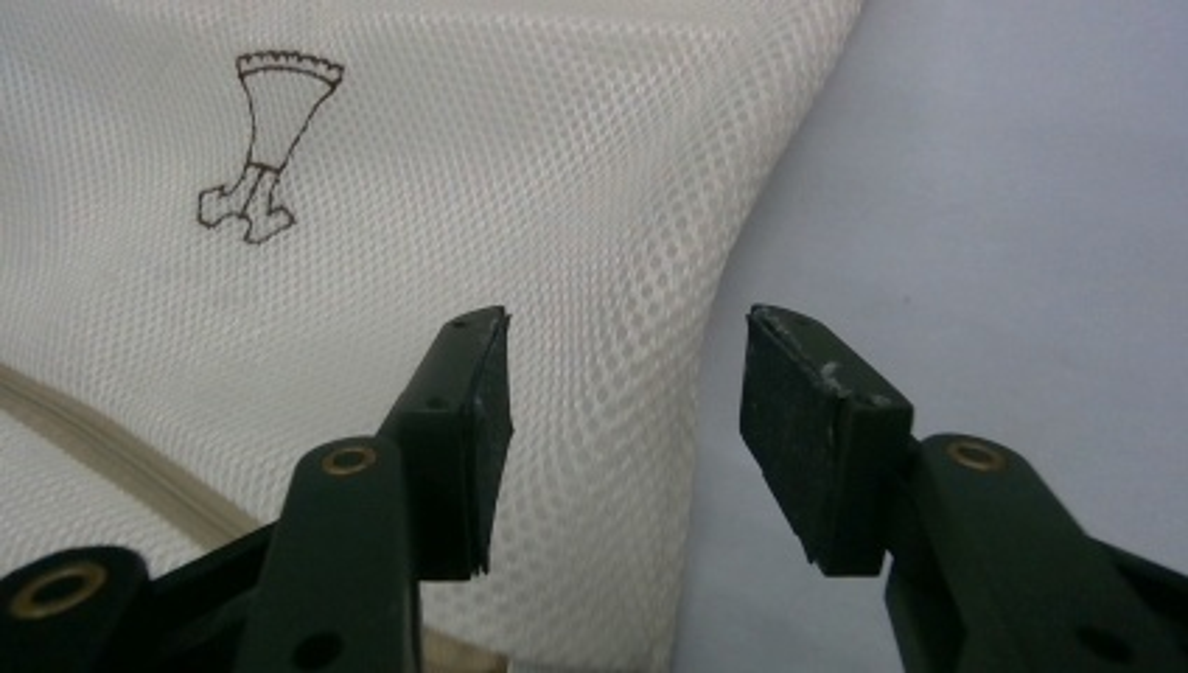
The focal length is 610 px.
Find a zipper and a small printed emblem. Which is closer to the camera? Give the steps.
Zipper: at (77, 427), depth ≈ 19.9 cm
Small printed emblem: at (289, 79), depth ≈ 22.2 cm
Depths: 19.9 < 22.2
Answer: zipper
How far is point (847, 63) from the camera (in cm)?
18.9
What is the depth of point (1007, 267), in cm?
15.7
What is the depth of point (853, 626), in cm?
13.8
